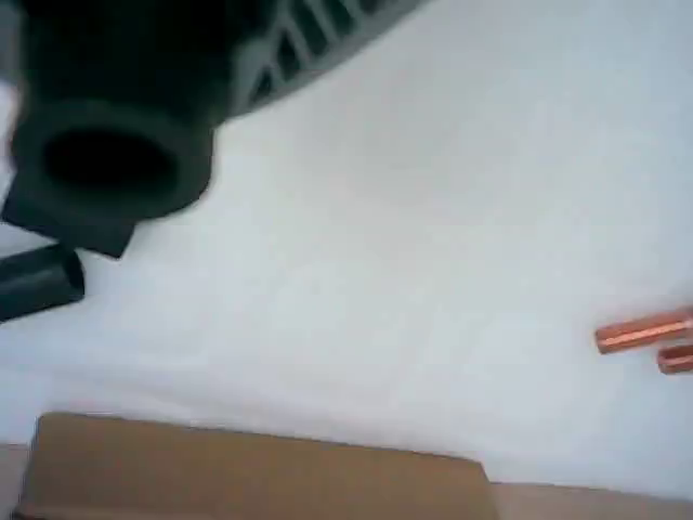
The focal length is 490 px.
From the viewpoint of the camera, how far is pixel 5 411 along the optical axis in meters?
0.253

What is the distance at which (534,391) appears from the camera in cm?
26.2

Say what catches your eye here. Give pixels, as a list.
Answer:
- sleeve [108, 164]

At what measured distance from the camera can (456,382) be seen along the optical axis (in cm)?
26.1
